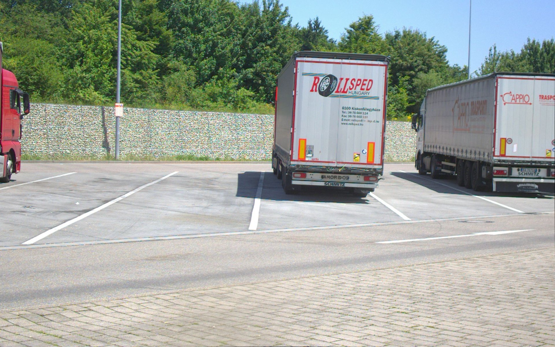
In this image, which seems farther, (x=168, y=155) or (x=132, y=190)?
(x=168, y=155)

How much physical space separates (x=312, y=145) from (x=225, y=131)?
1070 inches

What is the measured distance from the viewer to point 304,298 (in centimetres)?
925

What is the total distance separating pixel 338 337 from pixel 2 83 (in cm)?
2172

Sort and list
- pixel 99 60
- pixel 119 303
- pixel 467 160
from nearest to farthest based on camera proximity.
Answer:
pixel 119 303 < pixel 467 160 < pixel 99 60

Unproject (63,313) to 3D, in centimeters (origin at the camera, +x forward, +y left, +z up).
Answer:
(795, 170, -115)

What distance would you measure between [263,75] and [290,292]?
5009 cm

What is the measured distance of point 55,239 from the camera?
53.3 ft

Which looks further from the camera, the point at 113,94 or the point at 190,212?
the point at 113,94

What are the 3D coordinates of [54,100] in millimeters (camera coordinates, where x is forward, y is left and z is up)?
(48147, 10772, 3358)

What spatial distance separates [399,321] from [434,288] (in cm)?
203

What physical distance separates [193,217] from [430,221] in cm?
539

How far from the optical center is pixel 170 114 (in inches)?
2009

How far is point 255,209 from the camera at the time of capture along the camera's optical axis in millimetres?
23578

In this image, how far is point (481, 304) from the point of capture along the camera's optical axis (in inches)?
363

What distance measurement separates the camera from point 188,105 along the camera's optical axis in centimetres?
5350

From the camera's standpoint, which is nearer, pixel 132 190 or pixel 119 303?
pixel 119 303

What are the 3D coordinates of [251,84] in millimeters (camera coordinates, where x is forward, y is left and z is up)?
(59192, 1465, 5100)

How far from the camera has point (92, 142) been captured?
47.4 meters

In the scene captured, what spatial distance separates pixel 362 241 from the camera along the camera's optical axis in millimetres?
16684

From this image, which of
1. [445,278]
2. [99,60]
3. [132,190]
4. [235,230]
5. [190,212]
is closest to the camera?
[445,278]

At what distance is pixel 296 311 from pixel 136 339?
71.4 inches

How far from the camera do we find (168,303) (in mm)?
8753
